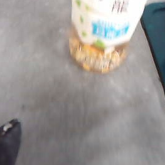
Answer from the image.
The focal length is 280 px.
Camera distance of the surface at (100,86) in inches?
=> 12.2 inches
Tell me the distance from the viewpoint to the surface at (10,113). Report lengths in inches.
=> 11.4 inches
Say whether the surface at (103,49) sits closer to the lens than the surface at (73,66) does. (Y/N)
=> Y
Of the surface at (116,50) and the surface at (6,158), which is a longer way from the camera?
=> The surface at (116,50)
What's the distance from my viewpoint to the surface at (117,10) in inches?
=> 8.6 inches
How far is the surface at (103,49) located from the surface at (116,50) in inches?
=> 0.6 inches
